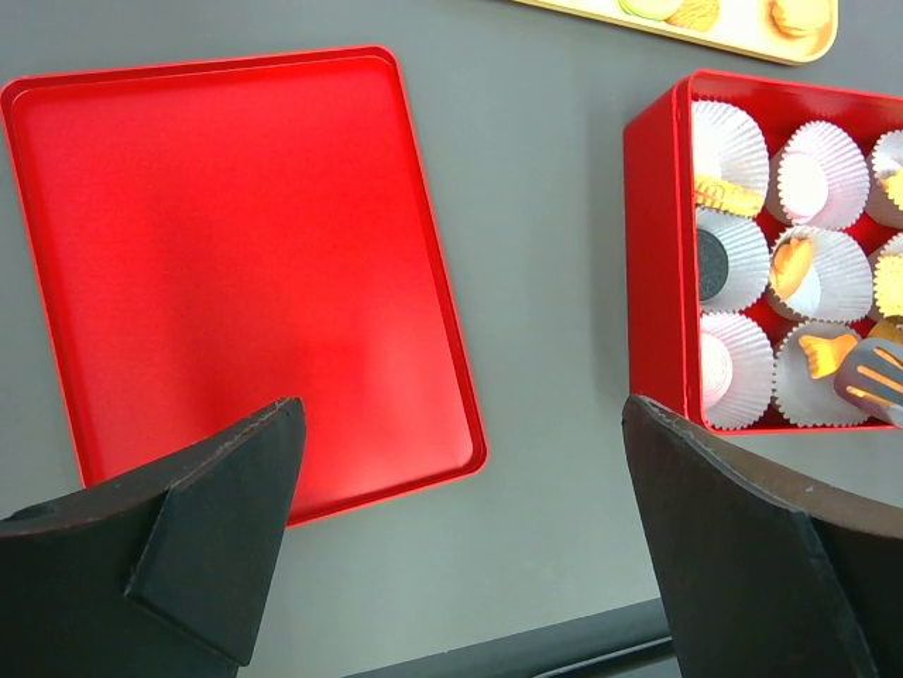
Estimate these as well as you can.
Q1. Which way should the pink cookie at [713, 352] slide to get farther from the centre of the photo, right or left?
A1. right

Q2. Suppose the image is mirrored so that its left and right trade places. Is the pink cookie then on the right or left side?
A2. left

